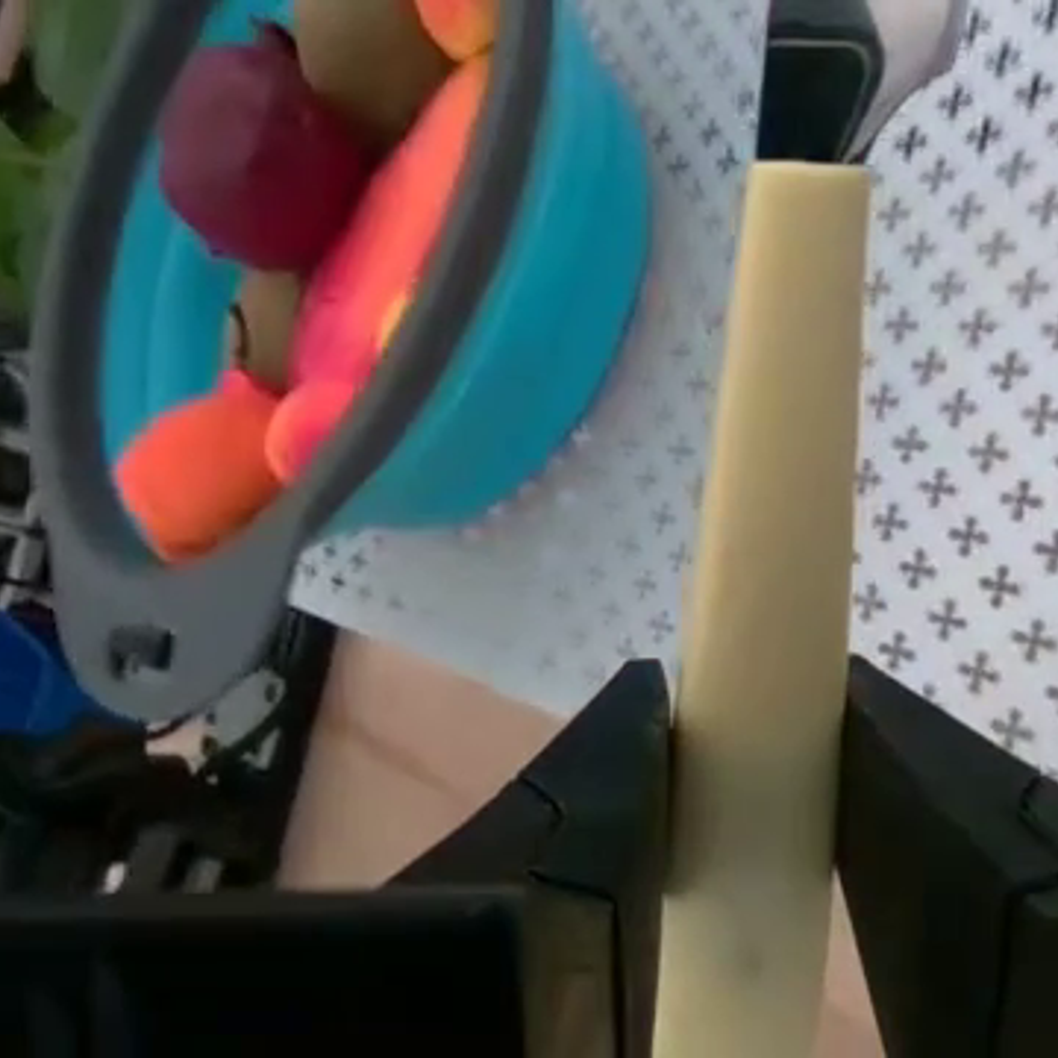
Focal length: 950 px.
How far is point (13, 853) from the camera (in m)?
0.409
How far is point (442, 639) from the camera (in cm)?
26.1
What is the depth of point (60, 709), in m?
1.853
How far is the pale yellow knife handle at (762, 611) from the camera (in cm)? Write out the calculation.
Actual size ≈ 1.5 cm
Opposite edges: (688, 606), (846, 617)
Size in the image = √((846 − 688)² + (617 − 606)²) = 158 px
Depth = focal length × actual size ÷ size in the image = 950 × 1.5 ÷ 158 = 9.0 cm
